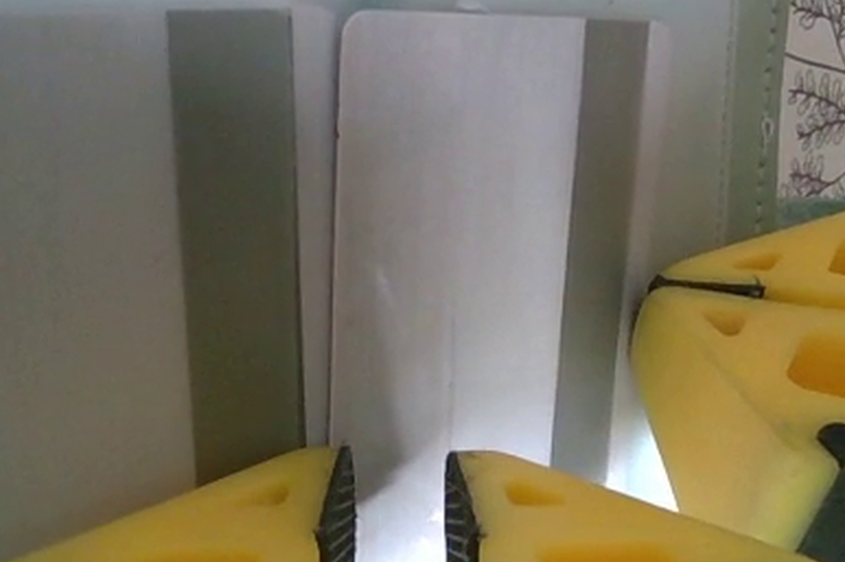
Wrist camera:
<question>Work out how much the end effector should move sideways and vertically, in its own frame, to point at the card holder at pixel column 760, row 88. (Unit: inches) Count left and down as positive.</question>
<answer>(-2, -1)</answer>
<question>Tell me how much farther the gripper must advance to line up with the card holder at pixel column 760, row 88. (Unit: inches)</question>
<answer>2</answer>
